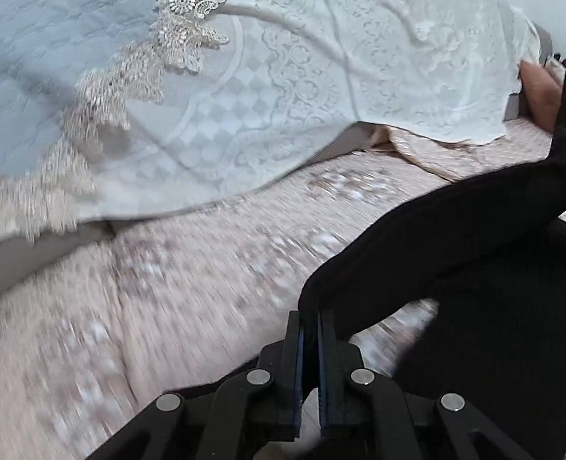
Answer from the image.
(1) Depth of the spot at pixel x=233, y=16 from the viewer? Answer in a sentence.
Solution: The camera is separated from the spot at pixel x=233, y=16 by 0.377 meters.
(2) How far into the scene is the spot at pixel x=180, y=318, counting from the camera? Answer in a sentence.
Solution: Along the camera's viewing axis, the spot at pixel x=180, y=318 is 0.297 meters out.
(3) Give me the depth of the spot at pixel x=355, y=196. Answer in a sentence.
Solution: The spot at pixel x=355, y=196 lies at roughly 0.439 meters from the camera.
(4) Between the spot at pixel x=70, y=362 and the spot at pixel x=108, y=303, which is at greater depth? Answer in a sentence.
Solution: Checking the spot at pixel x=70, y=362 against the spot at pixel x=108, y=303, the farther from the camera turns out to be the spot at pixel x=108, y=303.
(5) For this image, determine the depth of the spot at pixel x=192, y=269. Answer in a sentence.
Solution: The spot at pixel x=192, y=269 appears at a camera distance of 0.353 meters.
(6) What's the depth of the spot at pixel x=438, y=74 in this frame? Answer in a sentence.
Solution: From the lens, the spot at pixel x=438, y=74 is about 0.605 meters away.
